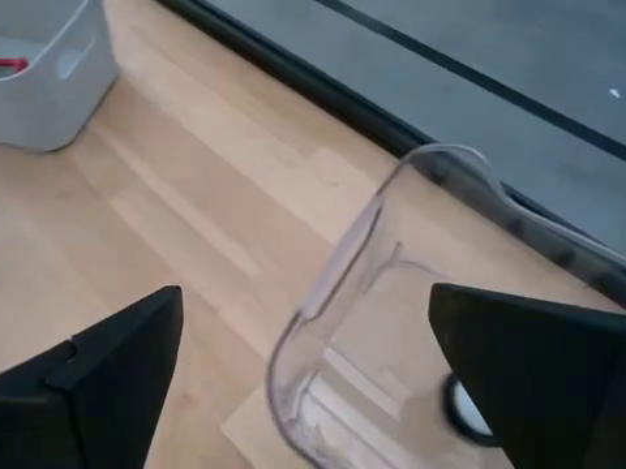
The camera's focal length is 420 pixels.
- depth of the spot at pixel (479,67)
I need it in centimetres.
- approximately 174.3 centimetres
- The spot at pixel (338,213): more than 20 centimetres from the lens or not?
- yep
- What's the z-distance of the spot at pixel (198,300) from the camera in centimetres?
- approximately 28.5 centimetres
